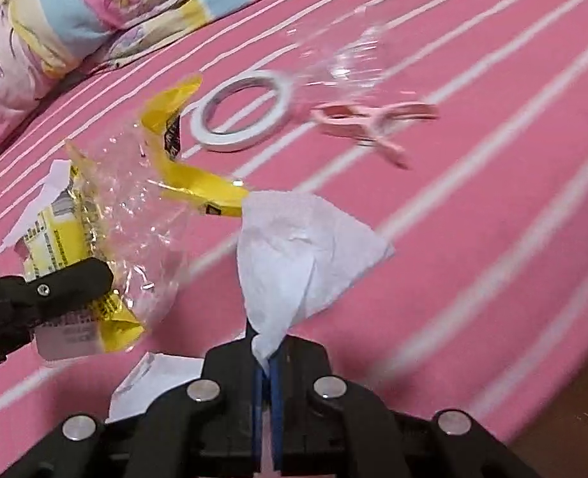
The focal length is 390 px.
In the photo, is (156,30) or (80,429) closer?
(80,429)

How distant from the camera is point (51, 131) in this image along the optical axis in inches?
19.71

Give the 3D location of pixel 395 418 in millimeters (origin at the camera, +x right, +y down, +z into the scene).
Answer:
(22, 38, 75)

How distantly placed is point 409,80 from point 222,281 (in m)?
0.228

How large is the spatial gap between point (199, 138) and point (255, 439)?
1.029ft

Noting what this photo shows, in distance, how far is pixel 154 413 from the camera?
71 mm

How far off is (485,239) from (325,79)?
214 millimetres

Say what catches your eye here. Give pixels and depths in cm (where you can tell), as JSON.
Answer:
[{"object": "pink clothes peg", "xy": [371, 121], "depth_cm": 27.7}, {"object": "white tissue", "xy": [301, 249], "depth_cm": 10.6}, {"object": "bed", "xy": [518, 191], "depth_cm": 22.8}, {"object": "white tape ring", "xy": [243, 108]}, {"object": "wrapper", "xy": [109, 217]}]

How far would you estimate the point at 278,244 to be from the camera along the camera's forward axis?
4.28 inches

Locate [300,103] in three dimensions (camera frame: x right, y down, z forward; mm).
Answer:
(7, -121, 339)

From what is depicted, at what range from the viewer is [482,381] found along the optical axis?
199mm

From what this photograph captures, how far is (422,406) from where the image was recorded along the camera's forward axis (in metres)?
0.205

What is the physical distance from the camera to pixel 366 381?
0.682 feet

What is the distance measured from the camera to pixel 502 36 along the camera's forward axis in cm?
31.0

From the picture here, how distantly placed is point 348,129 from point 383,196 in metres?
0.068

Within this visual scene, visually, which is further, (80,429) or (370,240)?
(370,240)

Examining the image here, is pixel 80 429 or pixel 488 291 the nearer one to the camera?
pixel 80 429

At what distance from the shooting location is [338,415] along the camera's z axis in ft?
0.247
